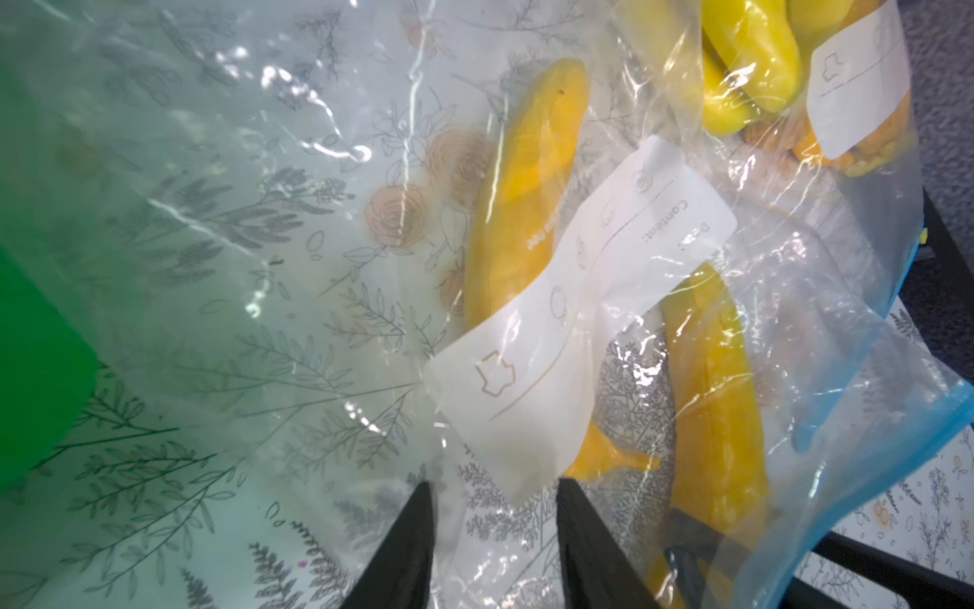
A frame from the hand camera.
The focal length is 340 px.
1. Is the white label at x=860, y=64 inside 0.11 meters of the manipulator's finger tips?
no
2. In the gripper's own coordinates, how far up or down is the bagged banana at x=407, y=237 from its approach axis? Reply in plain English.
Estimate: 0.04 meters up.
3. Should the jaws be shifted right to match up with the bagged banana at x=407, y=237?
no
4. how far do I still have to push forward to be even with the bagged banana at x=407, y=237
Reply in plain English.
Approximately 0.08 meters.
